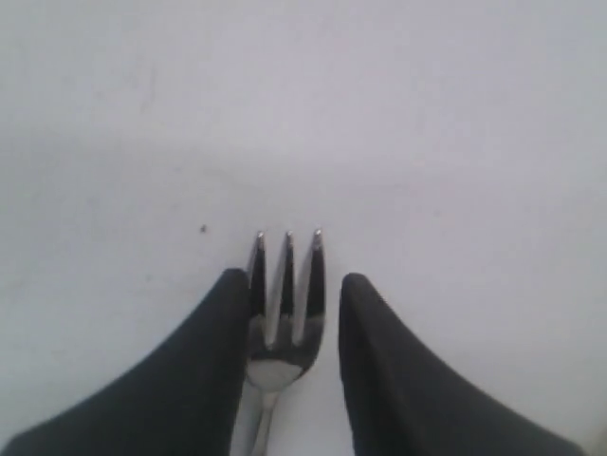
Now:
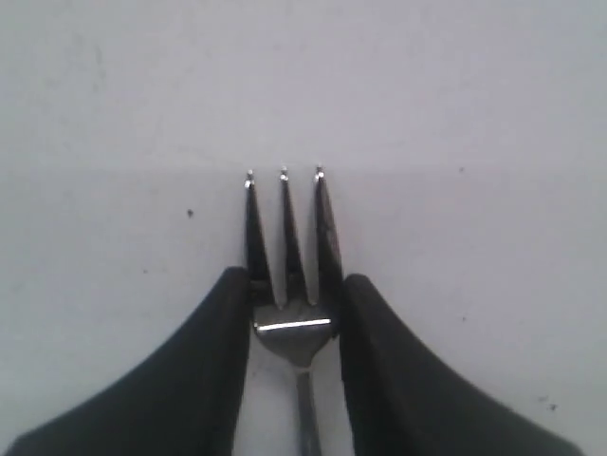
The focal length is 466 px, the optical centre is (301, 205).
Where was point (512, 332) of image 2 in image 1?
[443, 356]
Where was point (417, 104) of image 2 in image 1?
[403, 164]
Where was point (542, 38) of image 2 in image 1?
[506, 124]
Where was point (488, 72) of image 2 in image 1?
[462, 145]
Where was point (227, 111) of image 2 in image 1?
[244, 151]
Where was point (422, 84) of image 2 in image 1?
[410, 148]
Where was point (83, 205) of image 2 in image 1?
[95, 220]
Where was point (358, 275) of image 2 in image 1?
moved
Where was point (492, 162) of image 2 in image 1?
[452, 217]
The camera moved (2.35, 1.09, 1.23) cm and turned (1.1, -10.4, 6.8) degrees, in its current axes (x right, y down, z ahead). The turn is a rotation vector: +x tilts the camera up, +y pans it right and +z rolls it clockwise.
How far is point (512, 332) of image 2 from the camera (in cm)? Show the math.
In image 1: (443, 356)
Lens distortion: small
With the camera's turn undone = (443, 356) rotated by (-1.1, 10.4, -6.8) degrees = (563, 354)
Shift in x = 563 − 512 = 51 px
Pixels from centre = 563 − 301 = 262 px
Depth = (focal length × move right − pixels from centre × move ahead) / shift = (466 × 2.35 − 262 × 1.23) / 51 = (1095.1 − 322.26) / 51 = 772.84 / 51 = 15.2 cm
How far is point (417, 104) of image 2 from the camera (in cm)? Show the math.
In image 1: (403, 164)
Lens distortion: small
With the camera's turn undone = (403, 164) rotated by (-1.1, 10.4, -6.8) degrees = (490, 153)
Shift in x = 490 − 417 = 73 px
Pixels from centre = 490 − 301 = 189 px
Depth = (focal length × move right − pixels from centre × move ahead) / shift = (466 × 2.35 − 189 × 1.23) / 73 = (1095.1 − 232.47) / 73 = 862.63 / 73 = 11.8 cm
